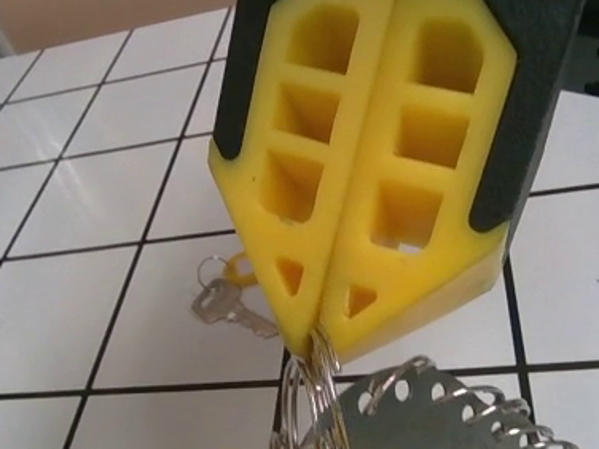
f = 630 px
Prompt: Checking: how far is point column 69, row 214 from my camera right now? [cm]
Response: That's 41.2 cm.

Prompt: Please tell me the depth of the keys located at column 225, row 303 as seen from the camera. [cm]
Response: Roughly 31.6 cm from the viewpoint.

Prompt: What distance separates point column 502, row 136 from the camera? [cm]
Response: Estimated at 9.1 cm.

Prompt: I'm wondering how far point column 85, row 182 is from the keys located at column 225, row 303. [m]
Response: My estimate is 0.176 m.

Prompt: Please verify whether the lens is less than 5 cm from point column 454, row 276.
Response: no

